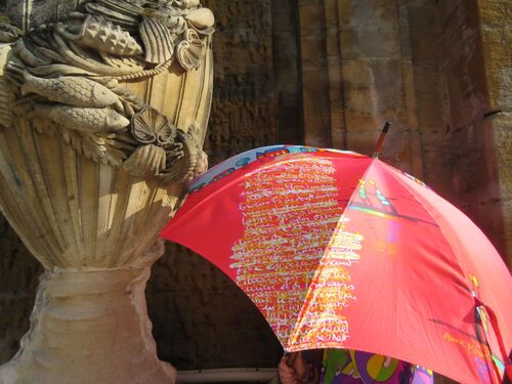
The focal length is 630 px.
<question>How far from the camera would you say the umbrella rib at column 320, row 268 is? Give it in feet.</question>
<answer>5.1 feet</answer>
